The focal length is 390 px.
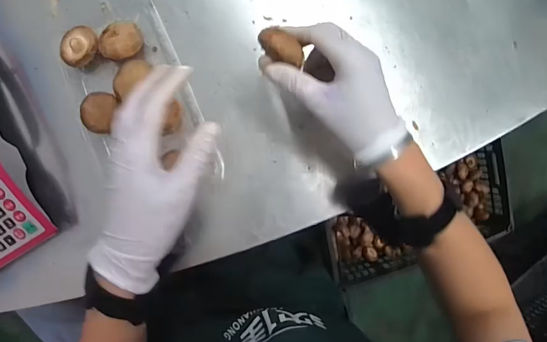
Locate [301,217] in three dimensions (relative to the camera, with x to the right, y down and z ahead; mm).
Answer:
(31, 50, 424)

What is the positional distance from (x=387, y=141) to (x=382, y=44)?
0.17 meters

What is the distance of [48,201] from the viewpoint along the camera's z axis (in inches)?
15.90

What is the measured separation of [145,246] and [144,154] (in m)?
0.07

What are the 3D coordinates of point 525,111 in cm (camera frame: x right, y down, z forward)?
(33.1, -6.2, 43.1)

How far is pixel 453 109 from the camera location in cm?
42.6

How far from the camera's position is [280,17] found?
1.346 feet

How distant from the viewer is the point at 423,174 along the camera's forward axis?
31.8 cm

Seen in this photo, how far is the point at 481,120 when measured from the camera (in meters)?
0.43

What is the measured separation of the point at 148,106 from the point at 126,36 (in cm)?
15.7

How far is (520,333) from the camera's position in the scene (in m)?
0.30

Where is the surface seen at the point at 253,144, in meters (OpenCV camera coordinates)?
(-0.022, -0.028, 0.417)

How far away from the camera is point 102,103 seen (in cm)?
36.5

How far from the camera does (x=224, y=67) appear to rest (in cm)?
41.1

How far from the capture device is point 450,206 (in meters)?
0.32
